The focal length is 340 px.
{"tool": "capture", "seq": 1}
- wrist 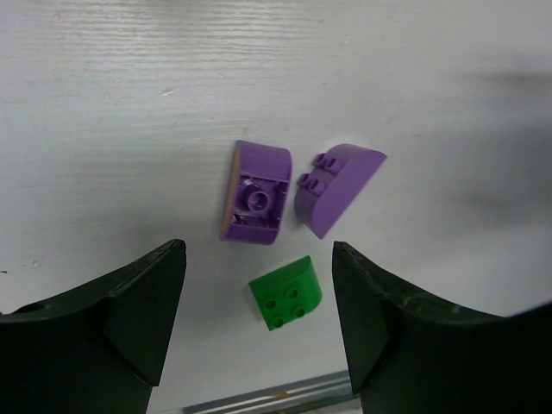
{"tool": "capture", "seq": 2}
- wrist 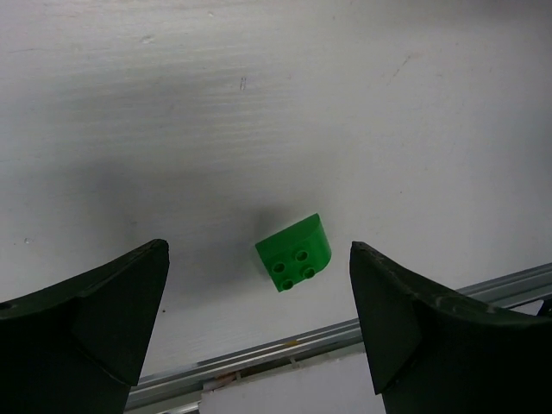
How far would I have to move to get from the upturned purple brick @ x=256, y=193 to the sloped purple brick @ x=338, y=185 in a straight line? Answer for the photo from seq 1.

Going straight from the upturned purple brick @ x=256, y=193 to the sloped purple brick @ x=338, y=185 covers 0.048 m.

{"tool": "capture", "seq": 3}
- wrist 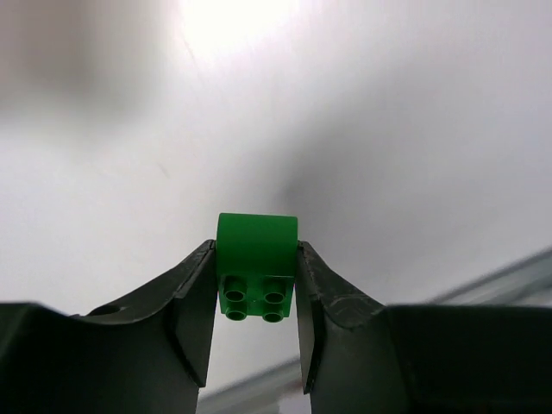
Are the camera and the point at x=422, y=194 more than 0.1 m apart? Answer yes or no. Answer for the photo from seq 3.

Yes.

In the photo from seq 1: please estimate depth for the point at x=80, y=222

Judging by eye, the point at x=80, y=222 is 0.195 m from the camera.

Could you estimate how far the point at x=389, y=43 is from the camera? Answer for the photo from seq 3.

The z-distance from the camera to the point at x=389, y=43 is 0.214 m.

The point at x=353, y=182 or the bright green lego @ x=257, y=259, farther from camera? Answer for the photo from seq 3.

Of the point at x=353, y=182 and the bright green lego @ x=257, y=259, the one farther from the camera is the point at x=353, y=182.

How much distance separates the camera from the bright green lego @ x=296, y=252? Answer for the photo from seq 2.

The distance from the camera to the bright green lego @ x=296, y=252 is 0.213 m.

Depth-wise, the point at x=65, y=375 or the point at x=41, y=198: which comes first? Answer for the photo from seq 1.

Between the point at x=65, y=375 and the point at x=41, y=198, the lens is nearest to the point at x=65, y=375.

